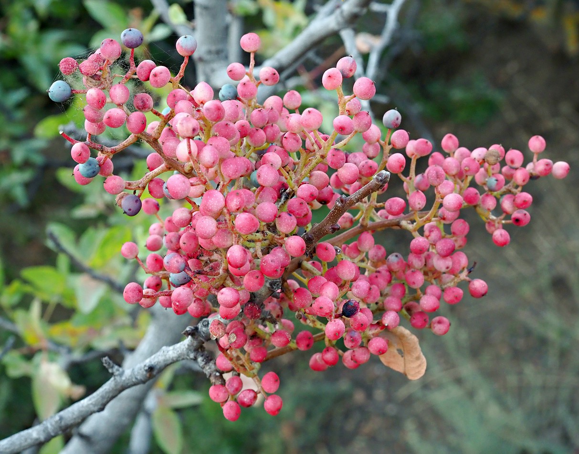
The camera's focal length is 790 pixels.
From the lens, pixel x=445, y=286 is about 25.1cm away.
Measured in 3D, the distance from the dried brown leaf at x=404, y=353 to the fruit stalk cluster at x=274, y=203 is 6.5cm.
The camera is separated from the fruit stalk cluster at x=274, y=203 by 22.2cm.
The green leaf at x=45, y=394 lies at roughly 41.7cm from the camera.
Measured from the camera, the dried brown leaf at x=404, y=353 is 24.5cm away.
